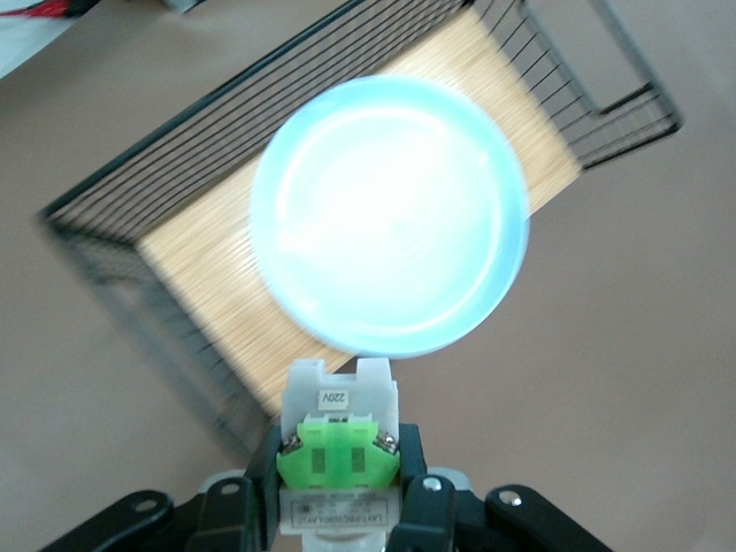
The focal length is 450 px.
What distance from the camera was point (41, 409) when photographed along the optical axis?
42.4cm

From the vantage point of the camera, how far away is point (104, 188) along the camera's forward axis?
0.266 meters

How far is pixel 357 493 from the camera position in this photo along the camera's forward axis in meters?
0.130

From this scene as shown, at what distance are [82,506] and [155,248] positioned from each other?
305 millimetres

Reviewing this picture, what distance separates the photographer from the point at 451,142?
322mm

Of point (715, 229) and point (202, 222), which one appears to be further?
point (715, 229)

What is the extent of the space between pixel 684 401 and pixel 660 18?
18.29 inches

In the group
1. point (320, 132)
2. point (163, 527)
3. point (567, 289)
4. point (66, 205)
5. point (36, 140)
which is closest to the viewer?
point (163, 527)

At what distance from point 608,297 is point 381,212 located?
0.347m

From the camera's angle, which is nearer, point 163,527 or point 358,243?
point 163,527

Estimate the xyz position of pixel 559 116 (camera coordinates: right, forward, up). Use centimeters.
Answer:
(21.4, 50.5, 18.7)

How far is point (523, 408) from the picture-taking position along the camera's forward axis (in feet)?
1.651

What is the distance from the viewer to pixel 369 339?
311mm

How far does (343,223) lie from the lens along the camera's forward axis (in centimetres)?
31.4

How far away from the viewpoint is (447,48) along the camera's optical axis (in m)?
0.332

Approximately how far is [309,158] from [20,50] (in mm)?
327

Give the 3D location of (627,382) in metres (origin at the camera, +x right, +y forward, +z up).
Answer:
(0.303, 0.524, -0.120)

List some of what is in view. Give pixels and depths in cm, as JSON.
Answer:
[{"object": "red button", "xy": [338, 443], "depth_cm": 12.9}]
